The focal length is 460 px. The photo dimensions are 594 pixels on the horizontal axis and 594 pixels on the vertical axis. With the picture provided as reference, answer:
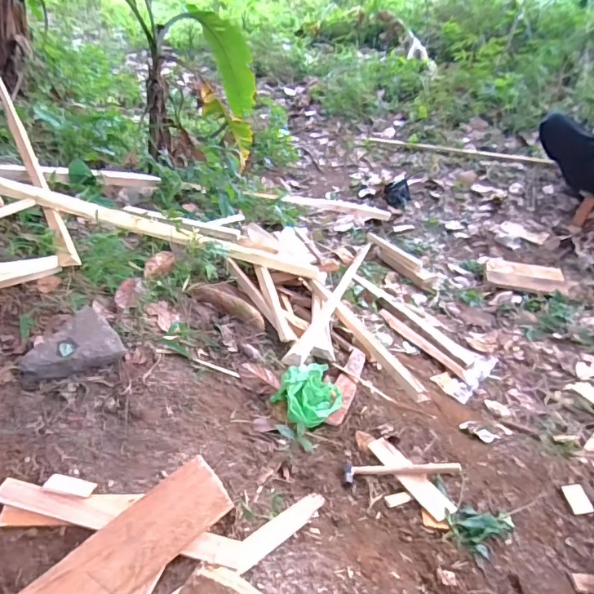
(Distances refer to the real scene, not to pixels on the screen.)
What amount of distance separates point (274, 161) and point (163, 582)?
2.280 metres

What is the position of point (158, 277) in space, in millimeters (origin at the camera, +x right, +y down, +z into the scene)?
(-326, -47, 1090)

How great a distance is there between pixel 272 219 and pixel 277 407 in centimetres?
104.0

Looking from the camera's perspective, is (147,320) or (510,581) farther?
(147,320)

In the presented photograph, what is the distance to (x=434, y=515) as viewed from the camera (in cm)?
86.4

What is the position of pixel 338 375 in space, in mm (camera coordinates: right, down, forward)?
(105, 202, 1183)

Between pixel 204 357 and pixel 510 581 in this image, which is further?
pixel 204 357

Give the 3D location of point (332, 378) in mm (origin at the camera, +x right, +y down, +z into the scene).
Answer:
(90, 205, 1169)

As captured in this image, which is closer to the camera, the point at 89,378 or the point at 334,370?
the point at 89,378

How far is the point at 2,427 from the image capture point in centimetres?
79.8

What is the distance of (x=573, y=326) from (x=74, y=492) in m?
1.621

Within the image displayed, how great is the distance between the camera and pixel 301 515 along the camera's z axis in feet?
2.578

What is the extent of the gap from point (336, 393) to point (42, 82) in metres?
2.384

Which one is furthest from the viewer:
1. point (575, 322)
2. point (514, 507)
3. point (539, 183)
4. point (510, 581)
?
point (539, 183)

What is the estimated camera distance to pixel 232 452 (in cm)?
88.7

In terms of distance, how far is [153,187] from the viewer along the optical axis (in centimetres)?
158.2

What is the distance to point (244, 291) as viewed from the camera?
53.23 inches

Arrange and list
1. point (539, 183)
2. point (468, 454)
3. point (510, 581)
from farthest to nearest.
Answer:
point (539, 183) > point (468, 454) > point (510, 581)

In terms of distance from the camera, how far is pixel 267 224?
1828 millimetres

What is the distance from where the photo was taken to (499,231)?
217.4cm

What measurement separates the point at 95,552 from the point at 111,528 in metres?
0.036

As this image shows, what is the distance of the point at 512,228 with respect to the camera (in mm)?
2192

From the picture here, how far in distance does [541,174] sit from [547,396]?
1.599 metres
